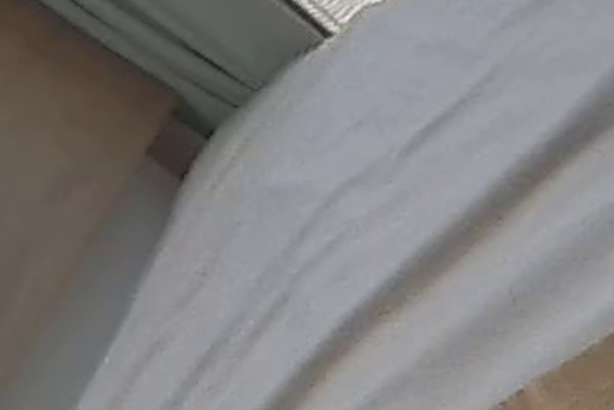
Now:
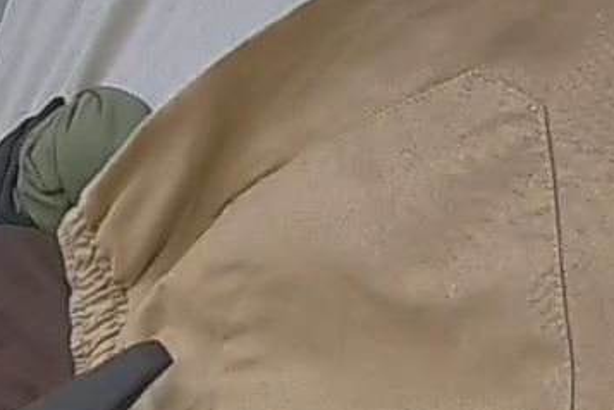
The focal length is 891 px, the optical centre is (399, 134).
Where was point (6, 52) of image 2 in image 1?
[99, 400]
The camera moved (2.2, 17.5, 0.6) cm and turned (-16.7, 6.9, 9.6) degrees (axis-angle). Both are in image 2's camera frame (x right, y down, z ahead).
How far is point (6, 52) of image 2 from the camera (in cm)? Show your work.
Match in image 1: (99, 400)
Lens distortion: too large to triangulate
Depth by eye ≈ 96.8 cm
